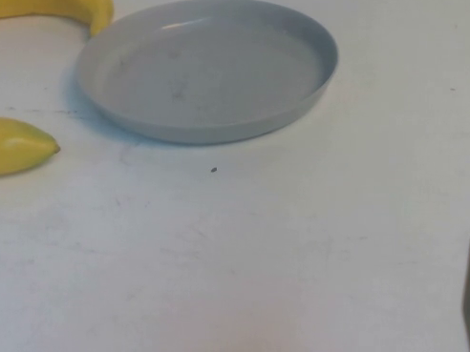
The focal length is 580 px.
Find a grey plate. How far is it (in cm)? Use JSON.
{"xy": [200, 72], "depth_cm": 45.9}
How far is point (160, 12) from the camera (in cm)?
50.5
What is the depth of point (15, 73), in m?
0.454
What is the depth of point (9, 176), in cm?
36.5
